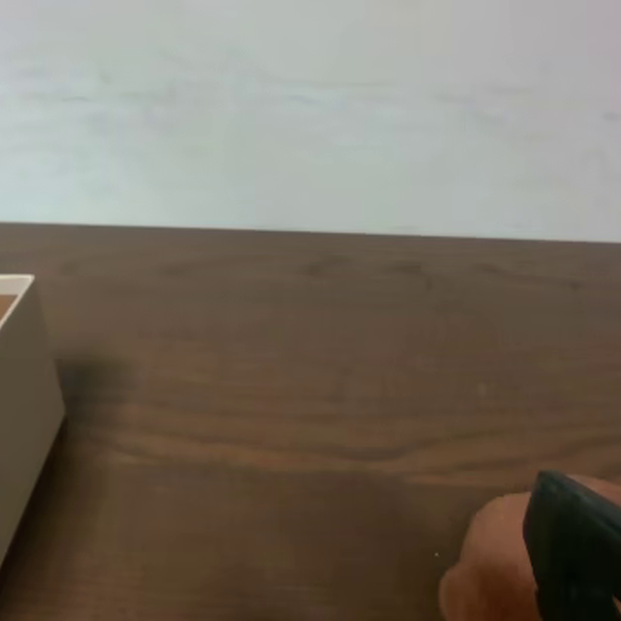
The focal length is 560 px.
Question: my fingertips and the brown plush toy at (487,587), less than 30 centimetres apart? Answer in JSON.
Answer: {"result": true}

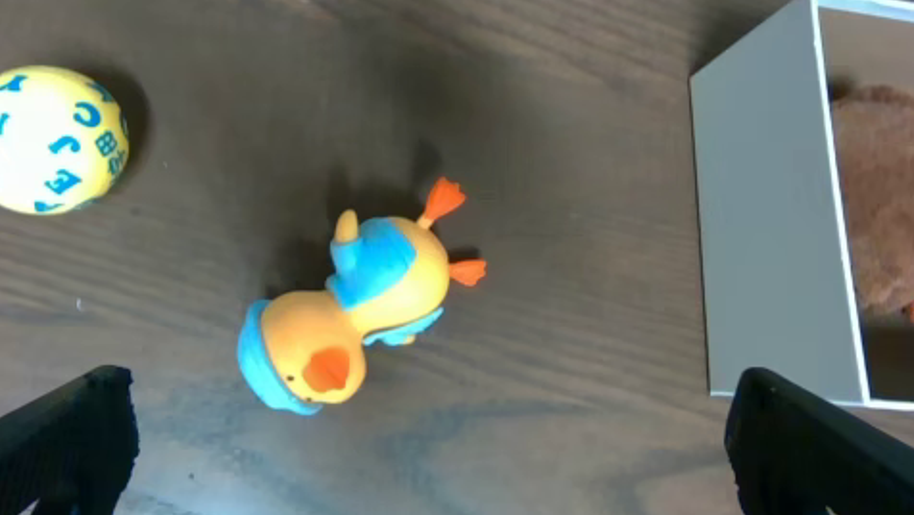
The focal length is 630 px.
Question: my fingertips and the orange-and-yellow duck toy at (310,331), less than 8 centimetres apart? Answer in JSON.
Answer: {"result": false}

